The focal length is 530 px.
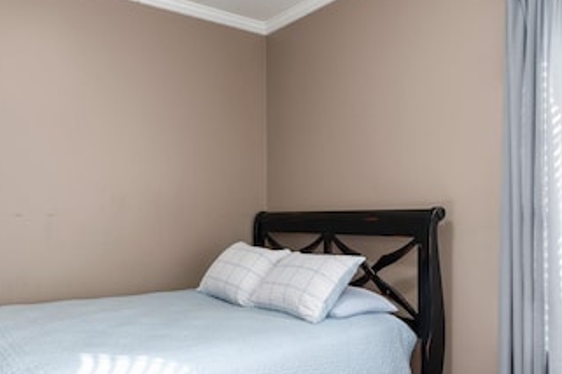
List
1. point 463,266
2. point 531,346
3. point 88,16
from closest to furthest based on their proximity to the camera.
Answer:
point 531,346 < point 463,266 < point 88,16

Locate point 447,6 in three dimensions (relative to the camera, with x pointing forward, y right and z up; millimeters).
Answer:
(2928, 867, 945)

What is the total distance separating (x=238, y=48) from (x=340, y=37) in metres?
0.93

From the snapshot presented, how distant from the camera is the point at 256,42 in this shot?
429 centimetres

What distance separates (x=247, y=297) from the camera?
2.93 meters

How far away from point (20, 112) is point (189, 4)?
1.44 m

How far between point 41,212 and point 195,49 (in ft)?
5.29

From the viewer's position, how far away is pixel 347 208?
11.4 feet

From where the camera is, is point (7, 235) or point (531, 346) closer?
point (531, 346)

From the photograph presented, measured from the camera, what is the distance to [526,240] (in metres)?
2.36

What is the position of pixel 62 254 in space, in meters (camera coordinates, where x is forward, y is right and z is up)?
(3.23, -1.36, -0.42)

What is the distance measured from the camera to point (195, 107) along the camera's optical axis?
3.91m

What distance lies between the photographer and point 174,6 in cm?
381

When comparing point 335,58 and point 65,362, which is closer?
point 65,362

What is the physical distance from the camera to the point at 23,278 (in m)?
3.07

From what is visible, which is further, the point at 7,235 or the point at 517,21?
the point at 7,235

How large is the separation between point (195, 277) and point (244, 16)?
2002 mm

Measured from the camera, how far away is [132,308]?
2.76 meters

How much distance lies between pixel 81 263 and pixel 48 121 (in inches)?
35.5

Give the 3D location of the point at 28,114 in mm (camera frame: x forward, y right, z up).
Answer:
(3157, -1515, 431)

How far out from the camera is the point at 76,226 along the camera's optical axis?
10.8ft

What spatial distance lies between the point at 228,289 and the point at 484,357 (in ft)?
4.55

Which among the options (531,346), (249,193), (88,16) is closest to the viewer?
(531,346)
